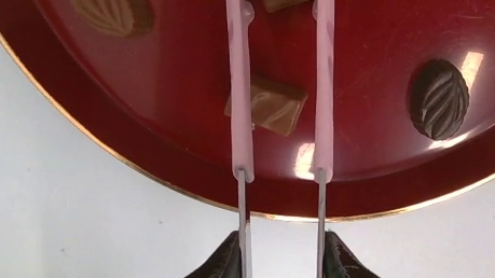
- If a crop mistakenly cut the part of the red plate seen at <155, 111> out of the photo, which half was kept, left or right?
- Right
- If this photo were printed and then turned round through a full circle, which side would the red plate seen at <155, 111> be on, left or right?
- Left
